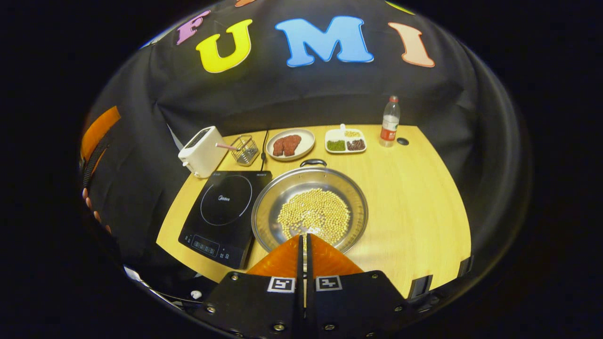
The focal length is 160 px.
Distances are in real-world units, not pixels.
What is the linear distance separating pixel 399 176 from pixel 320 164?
0.893ft

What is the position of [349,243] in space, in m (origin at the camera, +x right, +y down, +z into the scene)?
(0.100, 0.170, 0.280)

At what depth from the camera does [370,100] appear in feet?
1.770

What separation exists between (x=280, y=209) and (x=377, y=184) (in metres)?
0.301

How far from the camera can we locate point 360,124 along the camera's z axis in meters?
0.655

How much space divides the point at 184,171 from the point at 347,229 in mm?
1048

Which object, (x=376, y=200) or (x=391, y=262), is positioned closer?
(x=391, y=262)

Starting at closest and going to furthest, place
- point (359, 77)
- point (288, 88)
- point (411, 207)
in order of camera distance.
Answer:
1. point (411, 207)
2. point (359, 77)
3. point (288, 88)

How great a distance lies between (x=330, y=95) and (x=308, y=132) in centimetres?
21.1

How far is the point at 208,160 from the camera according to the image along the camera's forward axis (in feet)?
1.826

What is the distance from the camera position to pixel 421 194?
35.4 centimetres

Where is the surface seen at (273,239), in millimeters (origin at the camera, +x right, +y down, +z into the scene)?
(-69, 180, 324)

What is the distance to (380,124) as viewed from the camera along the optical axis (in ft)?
2.058

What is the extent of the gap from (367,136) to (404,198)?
13.71 inches

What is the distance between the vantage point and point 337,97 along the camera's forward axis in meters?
0.563

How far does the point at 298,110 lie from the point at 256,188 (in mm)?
453

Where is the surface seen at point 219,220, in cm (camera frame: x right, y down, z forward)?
(-23.6, 15.3, 36.5)

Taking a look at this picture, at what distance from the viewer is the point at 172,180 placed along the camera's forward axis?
791 mm

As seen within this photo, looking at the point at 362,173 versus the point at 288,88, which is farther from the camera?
the point at 288,88

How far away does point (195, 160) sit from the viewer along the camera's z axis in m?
0.490

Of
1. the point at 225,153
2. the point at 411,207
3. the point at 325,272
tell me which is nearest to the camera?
the point at 325,272

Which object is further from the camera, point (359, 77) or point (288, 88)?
point (288, 88)

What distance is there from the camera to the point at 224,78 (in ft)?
1.623
